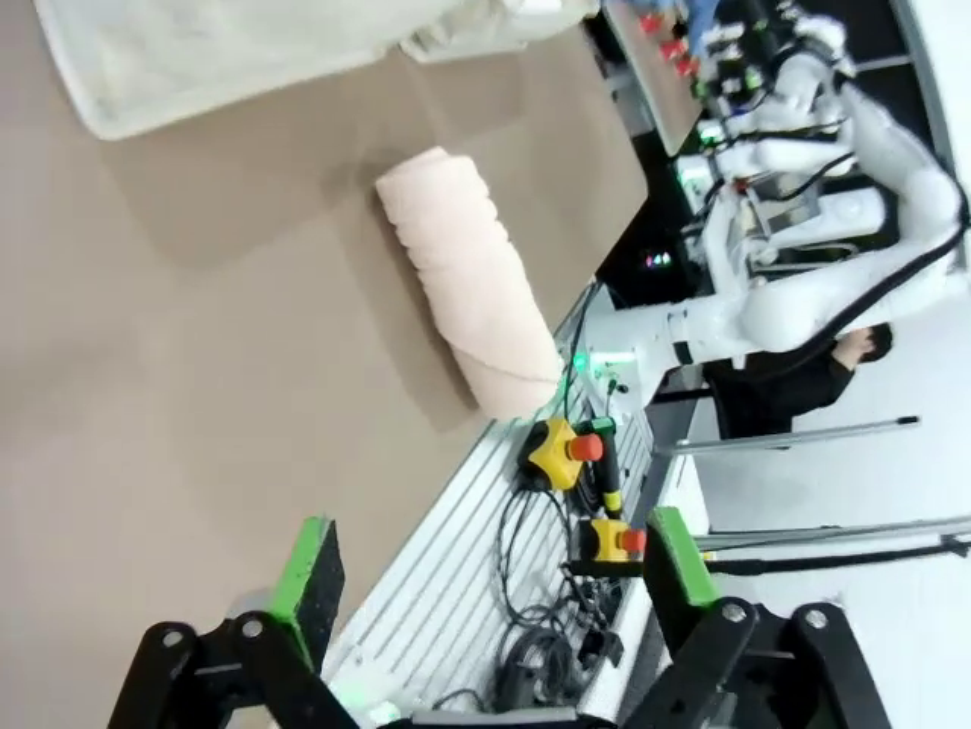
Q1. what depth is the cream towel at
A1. 39.2 centimetres

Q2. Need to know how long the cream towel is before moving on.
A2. 21.2 centimetres

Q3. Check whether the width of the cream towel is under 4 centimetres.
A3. no

